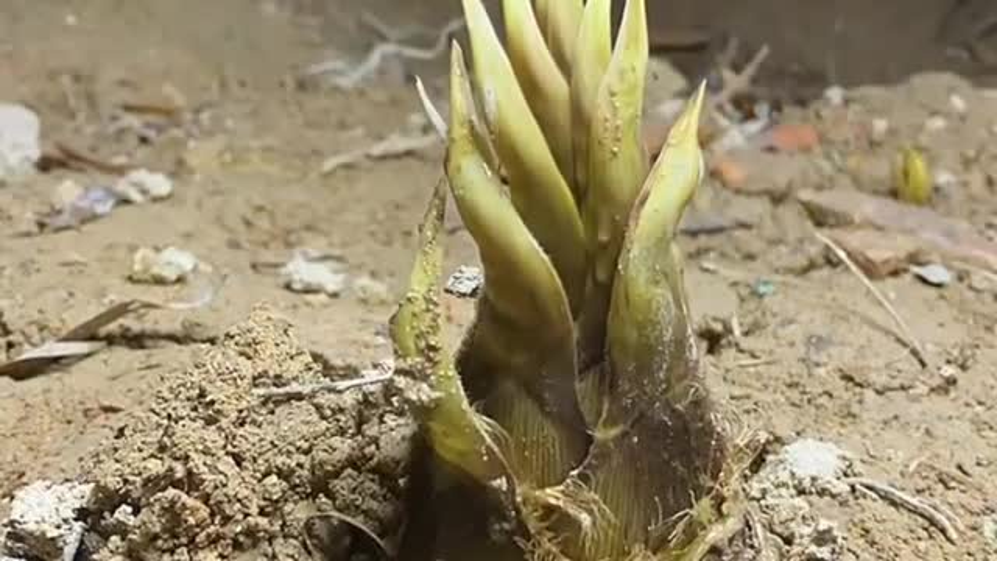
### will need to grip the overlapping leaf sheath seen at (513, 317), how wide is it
26 millimeters

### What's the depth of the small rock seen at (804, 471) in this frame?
748 millimeters

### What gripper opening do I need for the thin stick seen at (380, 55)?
9 millimeters

